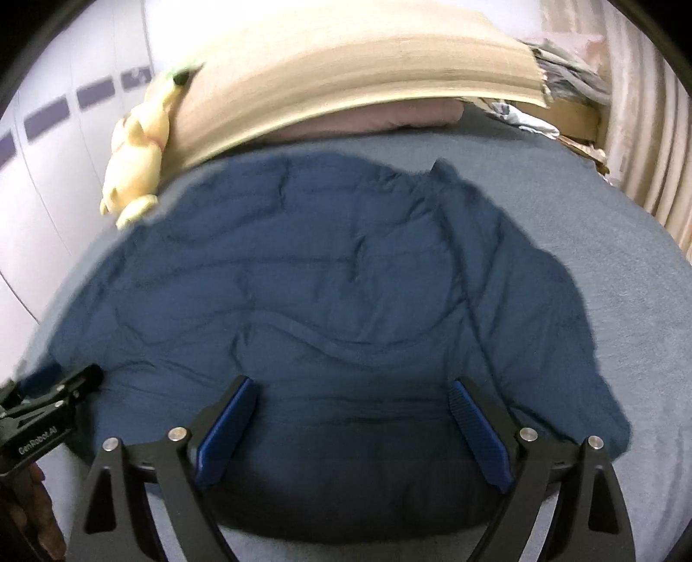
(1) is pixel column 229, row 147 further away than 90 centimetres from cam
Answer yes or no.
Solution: no
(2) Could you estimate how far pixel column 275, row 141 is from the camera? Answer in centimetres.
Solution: 57.2 centimetres
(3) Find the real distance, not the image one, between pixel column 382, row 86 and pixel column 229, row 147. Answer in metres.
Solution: 0.415 metres
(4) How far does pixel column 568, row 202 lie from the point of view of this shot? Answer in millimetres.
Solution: 275 millimetres
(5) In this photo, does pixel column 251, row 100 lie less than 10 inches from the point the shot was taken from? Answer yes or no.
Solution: no
